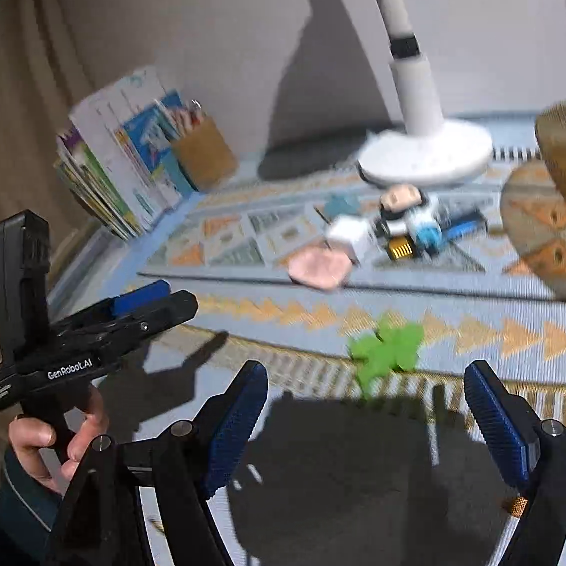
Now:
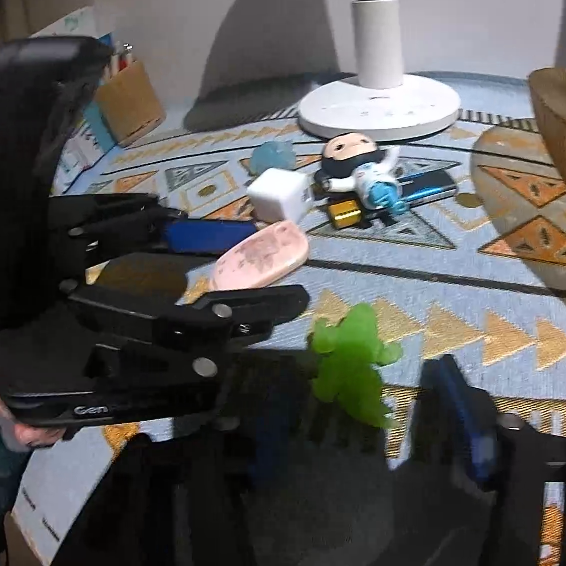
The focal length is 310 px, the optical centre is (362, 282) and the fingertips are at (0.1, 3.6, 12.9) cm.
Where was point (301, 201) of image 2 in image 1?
[367, 242]
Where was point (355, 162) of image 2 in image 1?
[406, 208]
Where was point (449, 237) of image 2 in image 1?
[480, 263]
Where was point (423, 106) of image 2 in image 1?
[461, 151]
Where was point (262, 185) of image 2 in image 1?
[336, 230]
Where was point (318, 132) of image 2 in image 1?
[375, 181]
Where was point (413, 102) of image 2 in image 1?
[452, 148]
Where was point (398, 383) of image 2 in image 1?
[437, 370]
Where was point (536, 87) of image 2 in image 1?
[543, 129]
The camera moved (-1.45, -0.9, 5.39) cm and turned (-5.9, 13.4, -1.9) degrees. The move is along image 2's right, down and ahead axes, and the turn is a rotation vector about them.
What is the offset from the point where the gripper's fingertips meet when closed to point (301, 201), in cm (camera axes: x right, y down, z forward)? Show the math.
Same point in image 1: (367, 242)
Lens distortion: small
With the camera's turn undone = (367, 242) rotated by (5.9, -13.4, 1.9) degrees = (295, 206)
Disparity in x = 295 − 301 = -6 px, too small to triangulate
Depth ≈ 17.6 cm
Right of the camera ≈ -3.6 cm
Down from the camera ≈ -4.8 cm
Offset = (right, down, depth) − fingertips = (-3.6, -4.8, 17.6) − (0.1, 3.6, 12.9) = (-3.7, -8.4, 4.7) cm
Between the fingers? no
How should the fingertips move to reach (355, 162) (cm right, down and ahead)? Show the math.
Same point in image 1: (406, 208)
Lens distortion: too large to triangulate
Depth ≈ 16.7 cm
Right of the camera ≈ -0.4 cm
Down from the camera ≈ -6.9 cm
Offset = (right, down, depth) − fingertips = (-0.4, -6.9, 16.7) − (0.1, 3.6, 12.9) = (-0.5, -10.5, 3.8) cm
Between the fingers? no
